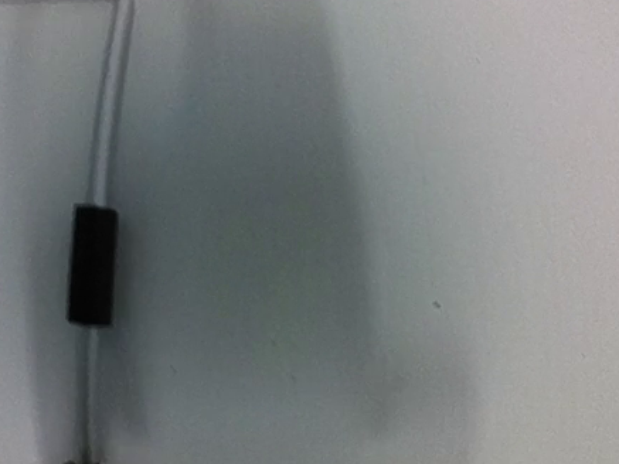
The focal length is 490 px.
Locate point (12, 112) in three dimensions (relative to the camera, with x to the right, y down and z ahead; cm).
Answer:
(-7.7, -3.2, 10.9)

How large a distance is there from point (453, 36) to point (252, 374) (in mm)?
101

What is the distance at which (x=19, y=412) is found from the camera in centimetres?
9.9

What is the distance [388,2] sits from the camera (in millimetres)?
121

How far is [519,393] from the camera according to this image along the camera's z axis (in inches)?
4.34

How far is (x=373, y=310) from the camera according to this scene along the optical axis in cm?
11.0

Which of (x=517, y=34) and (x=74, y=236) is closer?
(x=74, y=236)

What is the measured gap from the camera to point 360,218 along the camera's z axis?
0.369ft

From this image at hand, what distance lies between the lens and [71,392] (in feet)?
0.332

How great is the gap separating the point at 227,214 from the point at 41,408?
0.066 m

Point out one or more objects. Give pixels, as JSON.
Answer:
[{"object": "thin wire stand", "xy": [112, 81]}]

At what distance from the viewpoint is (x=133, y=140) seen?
0.111 meters

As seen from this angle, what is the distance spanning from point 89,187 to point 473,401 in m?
0.106

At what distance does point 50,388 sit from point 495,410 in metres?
0.108

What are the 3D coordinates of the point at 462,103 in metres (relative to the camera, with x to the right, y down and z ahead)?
(0.040, -0.033, 0.119)

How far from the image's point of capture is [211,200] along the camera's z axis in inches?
4.34
